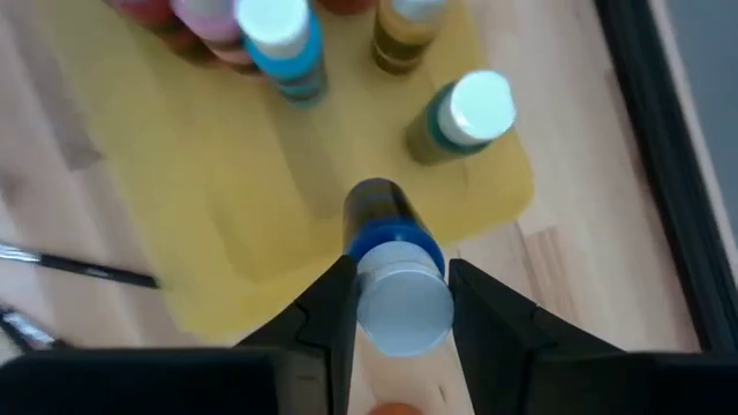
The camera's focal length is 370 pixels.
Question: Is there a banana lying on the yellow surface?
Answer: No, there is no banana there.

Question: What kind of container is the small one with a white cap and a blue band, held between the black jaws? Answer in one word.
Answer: Bottle

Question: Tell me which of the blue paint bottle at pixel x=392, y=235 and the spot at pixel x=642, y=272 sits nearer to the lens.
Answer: The blue paint bottle at pixel x=392, y=235

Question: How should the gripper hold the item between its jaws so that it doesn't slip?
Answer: Firmly and upright, without crushing it.

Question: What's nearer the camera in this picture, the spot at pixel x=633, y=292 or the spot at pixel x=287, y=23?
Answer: The spot at pixel x=287, y=23

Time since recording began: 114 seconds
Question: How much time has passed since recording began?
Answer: 114 seconds

